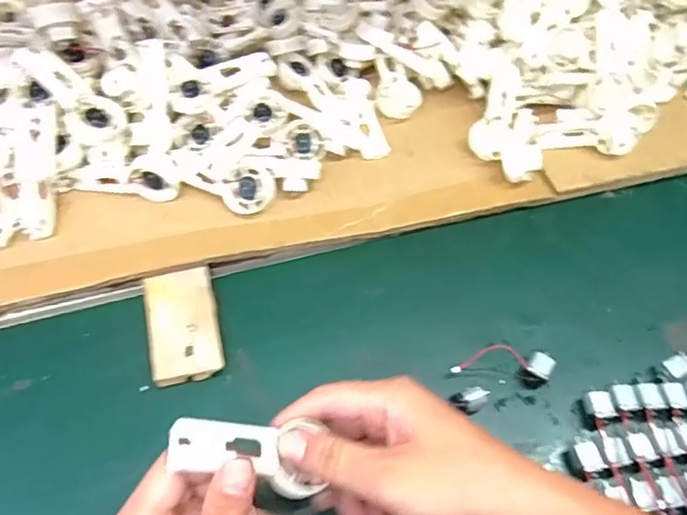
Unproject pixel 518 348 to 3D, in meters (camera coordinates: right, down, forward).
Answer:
(0.139, 0.072, 0.461)

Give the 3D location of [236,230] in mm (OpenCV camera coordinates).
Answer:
(-88, -22, 474)

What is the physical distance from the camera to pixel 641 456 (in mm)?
402

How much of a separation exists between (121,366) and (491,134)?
36.7 cm

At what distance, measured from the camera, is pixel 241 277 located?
467mm

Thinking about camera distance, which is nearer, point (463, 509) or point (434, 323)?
point (463, 509)

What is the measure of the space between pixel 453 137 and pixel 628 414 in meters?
0.29

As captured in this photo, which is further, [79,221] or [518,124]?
[518,124]

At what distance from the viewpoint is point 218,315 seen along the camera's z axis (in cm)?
44.4

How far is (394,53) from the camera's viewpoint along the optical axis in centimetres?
56.1

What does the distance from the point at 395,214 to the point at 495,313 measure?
119 millimetres

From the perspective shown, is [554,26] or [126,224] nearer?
[126,224]

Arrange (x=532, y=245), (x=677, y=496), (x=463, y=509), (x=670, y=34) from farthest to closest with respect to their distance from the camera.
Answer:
(x=670, y=34) > (x=532, y=245) > (x=677, y=496) > (x=463, y=509)

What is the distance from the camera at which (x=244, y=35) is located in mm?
571

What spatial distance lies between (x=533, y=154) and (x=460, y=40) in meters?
0.15

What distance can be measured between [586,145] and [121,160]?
1.364 ft

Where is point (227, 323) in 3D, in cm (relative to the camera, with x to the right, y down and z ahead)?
(-8.9, 5.0, 44.6)

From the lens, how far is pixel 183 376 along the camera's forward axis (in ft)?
1.36

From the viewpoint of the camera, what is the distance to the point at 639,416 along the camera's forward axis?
16.53 inches

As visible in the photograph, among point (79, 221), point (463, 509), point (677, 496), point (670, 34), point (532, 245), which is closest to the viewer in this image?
point (463, 509)

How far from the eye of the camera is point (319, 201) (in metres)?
0.50

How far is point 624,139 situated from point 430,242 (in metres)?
0.21

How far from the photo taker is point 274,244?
46.5 cm
